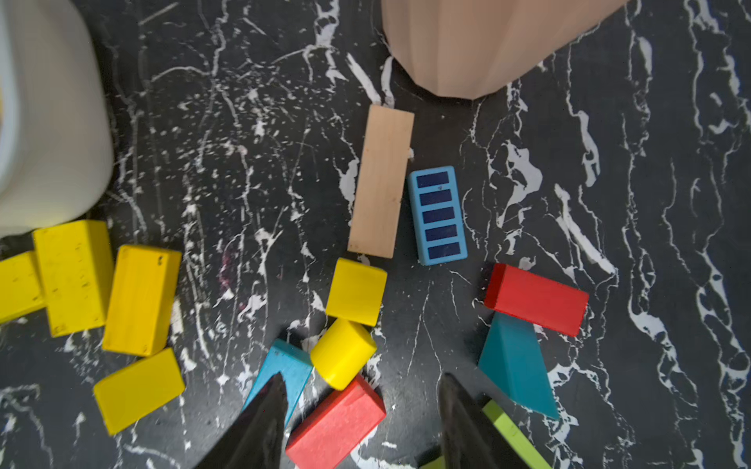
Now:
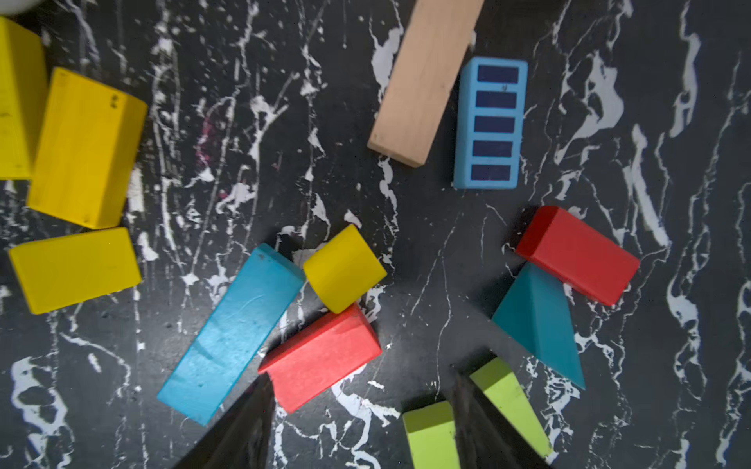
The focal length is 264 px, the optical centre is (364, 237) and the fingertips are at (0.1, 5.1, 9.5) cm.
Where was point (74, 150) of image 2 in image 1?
[134, 301]
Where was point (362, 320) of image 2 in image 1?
[365, 389]
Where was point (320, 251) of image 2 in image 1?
[321, 341]
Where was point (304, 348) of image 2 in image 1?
[321, 423]
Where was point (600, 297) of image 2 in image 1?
[564, 330]
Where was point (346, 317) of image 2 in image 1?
[351, 390]
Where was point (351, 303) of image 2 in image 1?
[351, 379]
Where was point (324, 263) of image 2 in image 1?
[325, 351]
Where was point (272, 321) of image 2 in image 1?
[292, 403]
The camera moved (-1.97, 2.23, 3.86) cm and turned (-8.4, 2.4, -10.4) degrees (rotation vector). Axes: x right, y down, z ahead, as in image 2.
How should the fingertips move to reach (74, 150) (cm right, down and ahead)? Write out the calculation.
Same point in image 1: (134, 301)
Lens distortion: small, but non-square pixels can throw off triangulation
Estimated depth: about 11.5 cm
Right of the camera: about -12.7 cm
Down from the camera: about -3.6 cm
From the fingertips = (right, down, depth) - fingertips = (-12.7, -3.6, 11.5) - (0.1, 5.1, 9.5) = (-12.8, -8.7, 2.0) cm
Is that point where the fingertips would close? no
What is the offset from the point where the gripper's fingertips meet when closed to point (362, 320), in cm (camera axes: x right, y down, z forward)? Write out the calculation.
Same point in image 1: (365, 389)
Lens distortion: small, but non-square pixels can throw off triangulation
Estimated depth: about 13.9 cm
Right of the camera: about -0.1 cm
Down from the camera: about 4.1 cm
From the fingertips = (right, down, depth) - fingertips = (-0.1, 4.1, 13.9) - (0.1, 5.1, 9.5) = (-0.2, -1.0, 4.4) cm
Is that point where the fingertips would close? no
